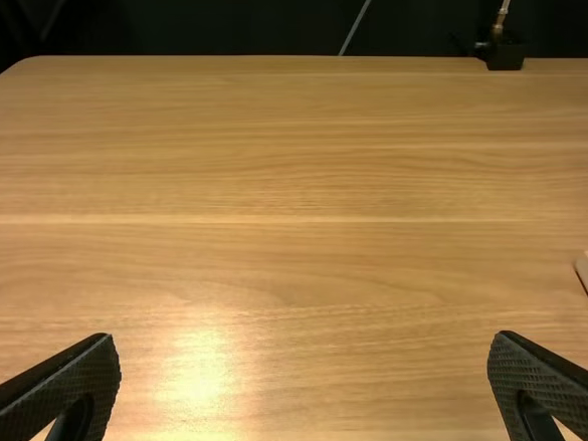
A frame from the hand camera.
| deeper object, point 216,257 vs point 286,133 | Point 286,133 |
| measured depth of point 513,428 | 7.4 centimetres |
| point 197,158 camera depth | 37.8 centimetres |
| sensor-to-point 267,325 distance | 24.2 centimetres |
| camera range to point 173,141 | 40.2 centimetres |
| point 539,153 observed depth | 38.2 centimetres |
